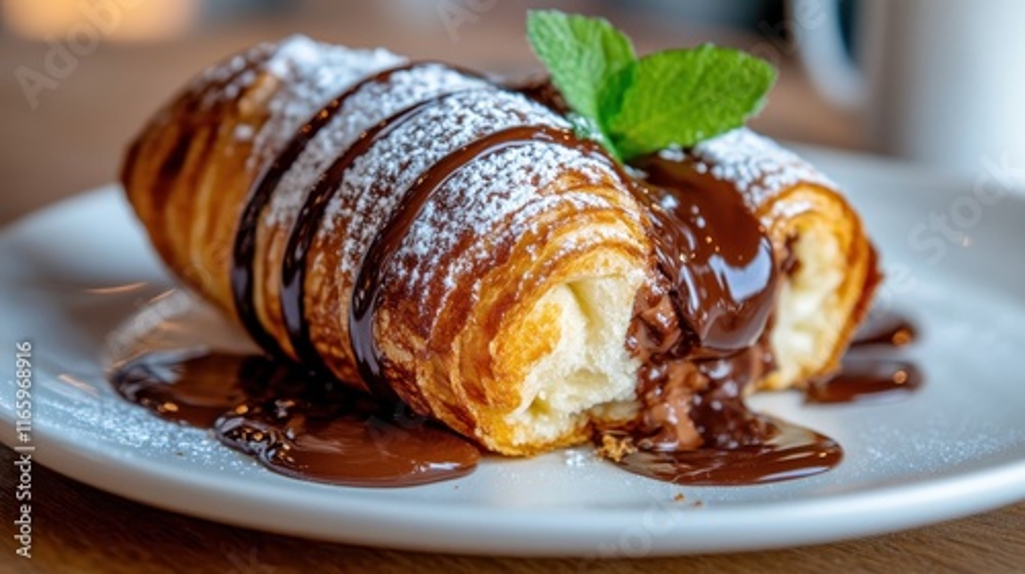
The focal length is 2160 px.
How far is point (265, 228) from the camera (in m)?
0.39
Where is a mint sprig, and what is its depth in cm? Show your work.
Pixel: (644, 85)
Edges: (534, 50), (757, 111)
Size in pixels = sqrt((757 - 534)^2 + (111 - 50)^2) = 231 px
Real size: about 4.1 cm
Depth = focal length * real size / size in pixels = 2160 * 4.1 / 231 = 38.3 cm
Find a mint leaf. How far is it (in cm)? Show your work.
Pixel: (687, 99)
Edges: (605, 128), (771, 66)
Size in pixels = sqrt((771 - 605)^2 + (128 - 66)^2) = 177 px
Real size: about 3.1 cm
Depth = focal length * real size / size in pixels = 2160 * 3.1 / 177 = 37.8 cm
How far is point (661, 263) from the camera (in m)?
0.36
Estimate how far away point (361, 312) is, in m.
0.36
